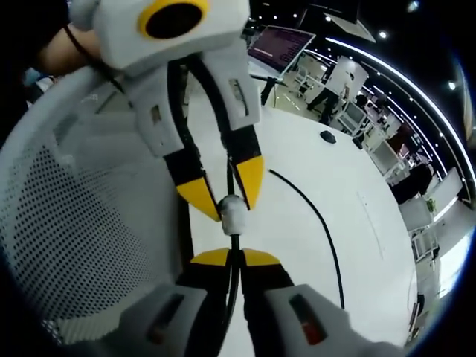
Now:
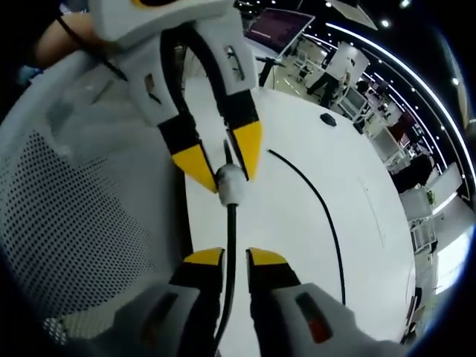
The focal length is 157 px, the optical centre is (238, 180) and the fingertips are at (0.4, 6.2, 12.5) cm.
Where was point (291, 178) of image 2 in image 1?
[291, 198]
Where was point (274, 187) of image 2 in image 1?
[274, 206]
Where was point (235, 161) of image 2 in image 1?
[237, 191]
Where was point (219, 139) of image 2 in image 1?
[221, 165]
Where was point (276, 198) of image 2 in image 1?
[276, 217]
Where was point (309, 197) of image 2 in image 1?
[308, 216]
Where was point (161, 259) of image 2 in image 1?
[162, 271]
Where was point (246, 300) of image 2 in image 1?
[240, 301]
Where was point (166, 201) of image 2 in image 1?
[169, 217]
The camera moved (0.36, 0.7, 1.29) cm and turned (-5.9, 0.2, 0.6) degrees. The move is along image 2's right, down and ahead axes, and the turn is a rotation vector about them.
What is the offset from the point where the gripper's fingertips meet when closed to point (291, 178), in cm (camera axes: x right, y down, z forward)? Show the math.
Same point in image 1: (291, 198)
Lens distortion: small
Without the rotation = (291, 198) rotated by (5.9, -0.2, -0.6) degrees = (290, 181)
Disparity in y = 181 − 178 = 3 px, too small to triangulate
Depth by eye ≈ 32.7 cm
Right of the camera ≈ 11.6 cm
Down from the camera ≈ -0.4 cm
From the fingertips = (right, down, depth) − fingertips = (11.6, -0.4, 32.7) − (0.4, 6.2, 12.5) = (11.2, -6.6, 20.2) cm
If I closed now, would that point be between the fingertips? no
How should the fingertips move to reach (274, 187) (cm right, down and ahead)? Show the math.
Same point in image 1: (274, 206)
Lens distortion: small
Without the rotation = (274, 206) rotated by (5.9, -0.2, -0.6) degrees = (273, 189)
Disparity in y = 189 − 187 = 2 px, too small to triangulate
Depth by eye ≈ 29.9 cm
Right of the camera = (x − centre x) × depth / focal length = (274 − 238) × 29.9 / 157 = 6.9 cm
Down from the camera = (y − centre y) × depth / focal length = (187 − 180) × 29.9 / 157 = 1.3 cm
From the fingertips = (right, down, depth) − fingertips = (6.9, 1.3, 29.9) − (0.4, 6.2, 12.5) = (6.5, -4.9, 17.4) cm
If I closed now, would that point be between the fingertips? no
